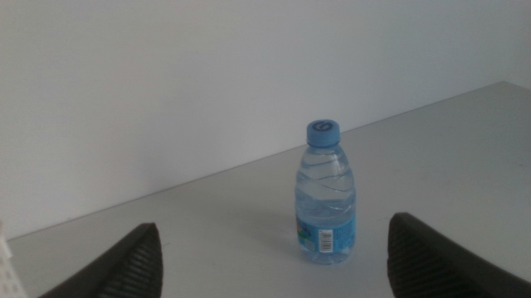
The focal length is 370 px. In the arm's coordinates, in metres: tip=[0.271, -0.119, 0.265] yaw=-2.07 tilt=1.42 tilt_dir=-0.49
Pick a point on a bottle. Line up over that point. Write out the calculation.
Bottle: at (325, 189)
Going straight down, the gripper lands: below the image
Offset right in the image ≈ 0.046 m
Offset up in the image ≈ 0.216 m
Image right, in the arm's axes = (cos(yaw), sin(yaw)) = (cos(-2.07), sin(-2.07)) = (-0.479, -0.878)
Image up, in the arm's axes = (-sin(yaw), cos(yaw)) = (0.878, -0.479)
Move = offset right × image right + offset up × image up = 0.046 × (-0.479, -0.878) + 0.216 × (0.878, -0.479) = (0.168, -0.144) m
Goal = tip + move = (0.271, -0.119) + (0.168, -0.144) = (0.439, -0.263) m
Length of the move = √(0.168² + (-0.144)²) = 0.221 m
Already lined up (within 0.02 m)? 0.221 ≥ 0.02, so no
